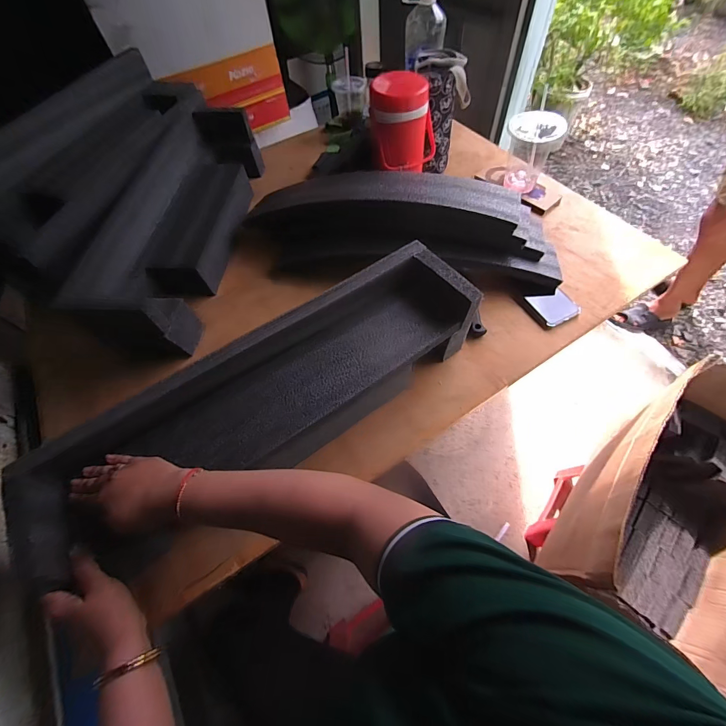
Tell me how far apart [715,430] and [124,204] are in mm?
1326

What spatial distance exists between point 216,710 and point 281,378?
62.1 cm

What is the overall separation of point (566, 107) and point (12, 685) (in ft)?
9.155

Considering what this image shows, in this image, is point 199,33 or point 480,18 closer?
point 199,33

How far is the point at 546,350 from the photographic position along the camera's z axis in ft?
2.038

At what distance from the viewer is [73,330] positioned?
2.000 ft

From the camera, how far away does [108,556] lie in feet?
1.515

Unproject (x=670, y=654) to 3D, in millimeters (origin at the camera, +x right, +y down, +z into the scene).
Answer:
(151, 143, 174)

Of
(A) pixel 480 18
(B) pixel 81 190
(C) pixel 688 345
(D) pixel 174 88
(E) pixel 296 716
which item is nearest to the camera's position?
(E) pixel 296 716

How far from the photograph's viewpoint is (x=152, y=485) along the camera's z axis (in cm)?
39.5

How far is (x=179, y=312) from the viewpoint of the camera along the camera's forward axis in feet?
2.095

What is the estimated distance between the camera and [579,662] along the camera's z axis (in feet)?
0.555

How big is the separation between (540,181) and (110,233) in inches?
37.02

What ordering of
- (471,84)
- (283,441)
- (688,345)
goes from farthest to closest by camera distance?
(688,345), (471,84), (283,441)

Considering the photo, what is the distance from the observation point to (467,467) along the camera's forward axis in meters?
1.284

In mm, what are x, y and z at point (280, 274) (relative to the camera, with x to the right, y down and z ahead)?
(-186, -202, 782)

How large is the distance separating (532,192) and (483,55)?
780 millimetres

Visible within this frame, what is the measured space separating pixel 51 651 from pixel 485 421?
126.8 cm

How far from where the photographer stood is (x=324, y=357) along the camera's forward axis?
52.7 cm

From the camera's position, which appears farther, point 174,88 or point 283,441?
point 174,88

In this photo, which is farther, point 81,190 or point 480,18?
point 480,18

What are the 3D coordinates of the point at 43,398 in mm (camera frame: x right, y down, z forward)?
(-561, 62, 620)

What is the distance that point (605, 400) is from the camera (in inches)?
52.19
